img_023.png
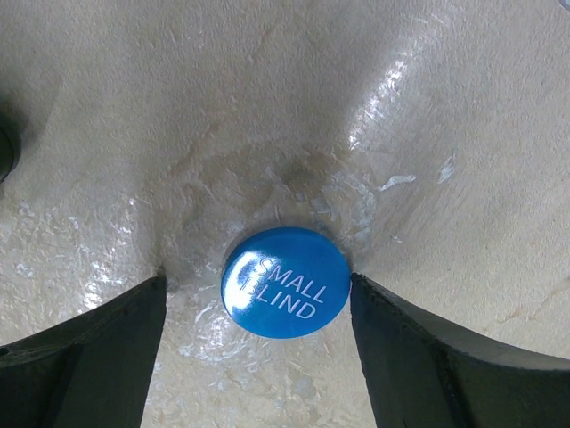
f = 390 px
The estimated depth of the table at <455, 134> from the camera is 134 mm.
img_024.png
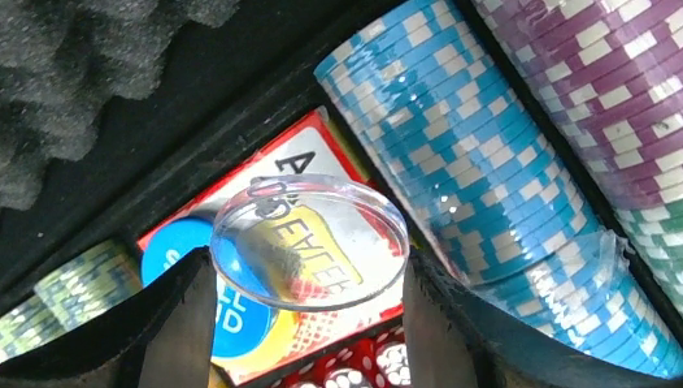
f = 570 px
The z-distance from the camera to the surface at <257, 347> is 189 mm.
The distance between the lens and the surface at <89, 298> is 199 mm.
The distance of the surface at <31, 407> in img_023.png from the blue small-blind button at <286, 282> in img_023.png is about 95 mm.
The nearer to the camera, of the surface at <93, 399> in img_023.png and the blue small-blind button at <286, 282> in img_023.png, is the surface at <93, 399> in img_023.png.
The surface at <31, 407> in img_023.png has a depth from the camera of 59 mm.
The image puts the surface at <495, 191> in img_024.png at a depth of 130 mm.
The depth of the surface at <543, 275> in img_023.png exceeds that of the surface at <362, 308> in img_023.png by 38 mm.
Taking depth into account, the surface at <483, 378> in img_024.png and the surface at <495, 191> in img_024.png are 64 mm apart.
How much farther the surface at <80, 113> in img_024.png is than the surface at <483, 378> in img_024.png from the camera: 77 mm.
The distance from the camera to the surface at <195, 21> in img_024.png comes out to 146 mm.
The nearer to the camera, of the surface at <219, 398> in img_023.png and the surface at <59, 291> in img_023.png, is the surface at <59, 291> in img_023.png.
